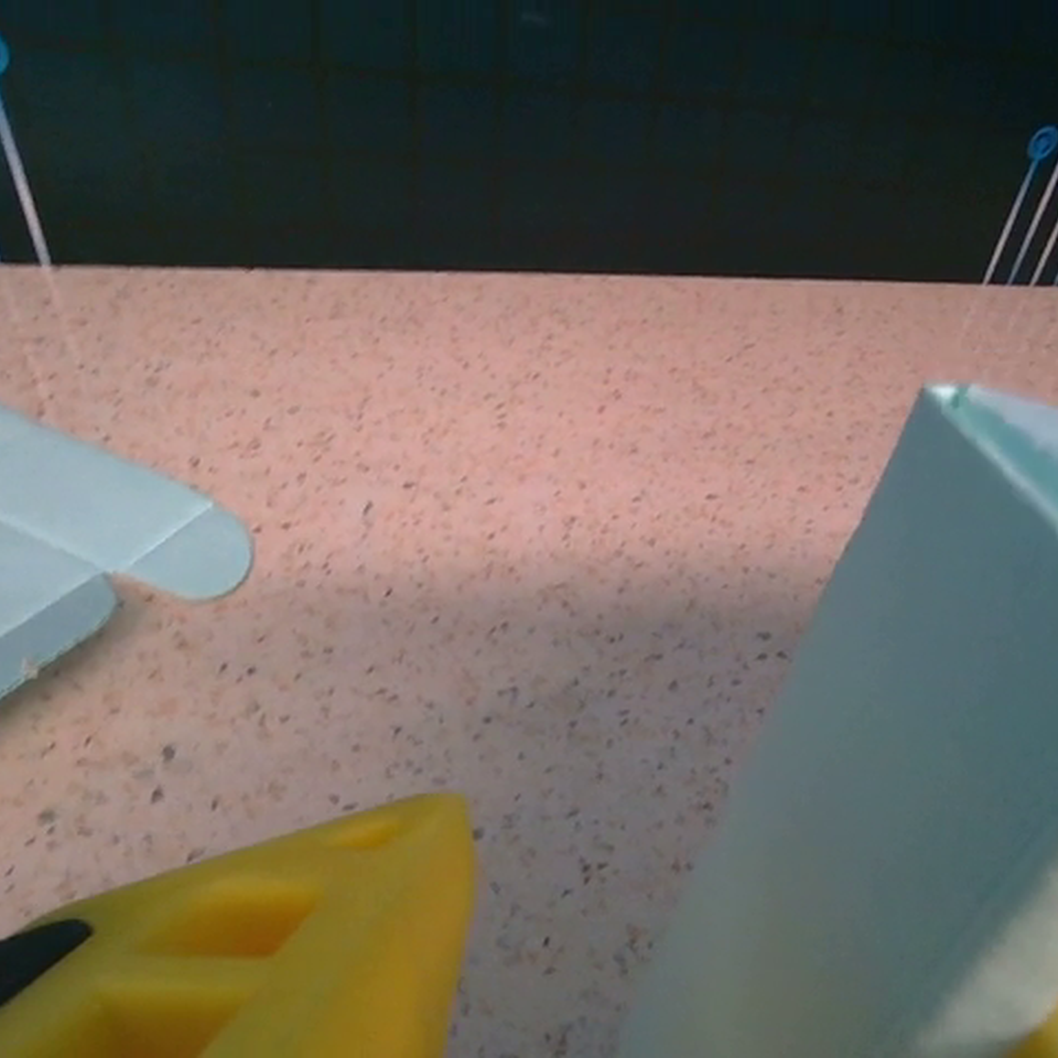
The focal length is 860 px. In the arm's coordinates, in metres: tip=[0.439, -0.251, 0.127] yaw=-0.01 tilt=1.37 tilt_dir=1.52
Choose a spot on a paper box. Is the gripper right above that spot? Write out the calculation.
Paper box: pixel (1012, 664)
Where the gripper would land: below the image
Gap right in the image ≈ 0.013 m
Gap up in the image ≈ -0.014 m (measured parallel to the ground, though from here the point appears above the landing spot)
Image right, in the arm's axes = (cos(yaw), sin(yaw)) = (cos(-0.01), sin(-0.01)) = (1.000, -0.010)
Image up, in the arm's axes = (-sin(yaw), cos(yaw)) = (0.010, 1.000)
Move = gap right · image right + gap up · image up = 0.013 · (1.000, -0.010) + (-0.014) · (0.010, 1.000) = (0.013, -0.014) m
New position = tip + move = (0.439, -0.251) + (0.013, -0.014) = (0.452, -0.265) m
Length of the move = √(0.013² + (-0.014)²) = 0.019 m
Lined up (within 0.02 m)? 0.019 < 0.02, so yes
